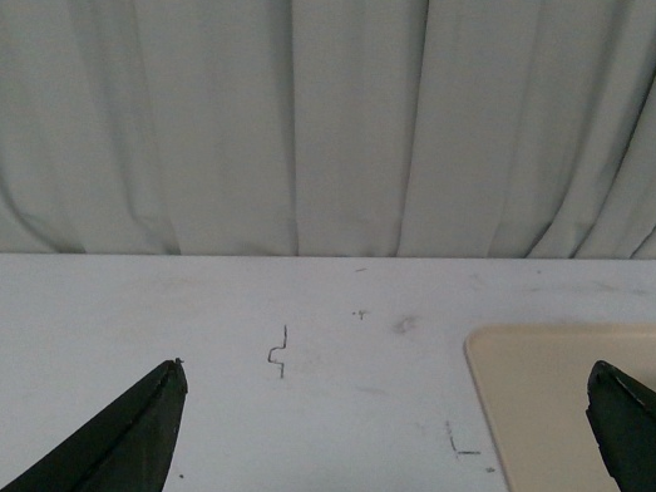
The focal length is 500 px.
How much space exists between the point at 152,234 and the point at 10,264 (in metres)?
0.18

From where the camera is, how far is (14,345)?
1.565 ft

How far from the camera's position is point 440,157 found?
1.718ft

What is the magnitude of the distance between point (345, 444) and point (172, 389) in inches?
12.56

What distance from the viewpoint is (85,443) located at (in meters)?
0.07

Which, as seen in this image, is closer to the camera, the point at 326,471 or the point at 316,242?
the point at 326,471

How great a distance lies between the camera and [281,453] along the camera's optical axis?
37.7 centimetres

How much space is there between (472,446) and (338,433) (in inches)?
4.10

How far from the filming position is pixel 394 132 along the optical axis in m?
0.51

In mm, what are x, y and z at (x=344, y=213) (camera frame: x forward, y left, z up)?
(573, -19, 36)

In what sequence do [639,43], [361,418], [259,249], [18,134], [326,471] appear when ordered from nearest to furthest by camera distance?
[326,471], [361,418], [639,43], [18,134], [259,249]

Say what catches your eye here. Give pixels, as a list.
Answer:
- plate [532,419]

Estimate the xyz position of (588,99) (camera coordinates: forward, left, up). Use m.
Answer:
(0.495, -0.260, 0.146)

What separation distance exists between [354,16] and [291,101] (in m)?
0.10

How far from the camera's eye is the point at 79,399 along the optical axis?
421mm

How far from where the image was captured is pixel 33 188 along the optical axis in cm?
55.3

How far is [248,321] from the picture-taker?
513mm
